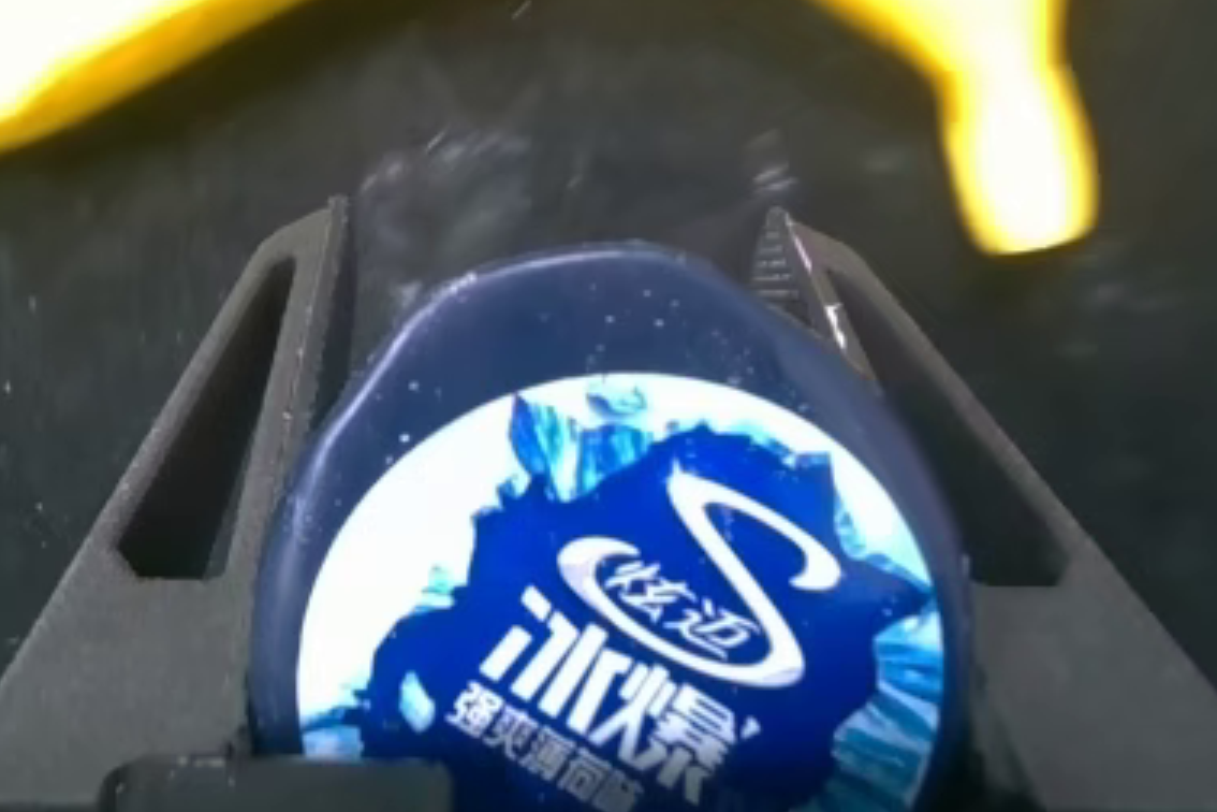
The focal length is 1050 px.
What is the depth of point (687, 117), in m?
0.161
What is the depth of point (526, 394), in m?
0.062
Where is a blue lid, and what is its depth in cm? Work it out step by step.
Pixel: (613, 581)
Edges: (267, 542), (959, 554)
Apparent span = √((959 − 267)² + (554 − 542)²) = 692 px
Real span ≈ 4.3 cm
Depth = focal length × real span / apparent span = 1050 × 4.3 / 692 = 6.5 cm
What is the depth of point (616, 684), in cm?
6.3
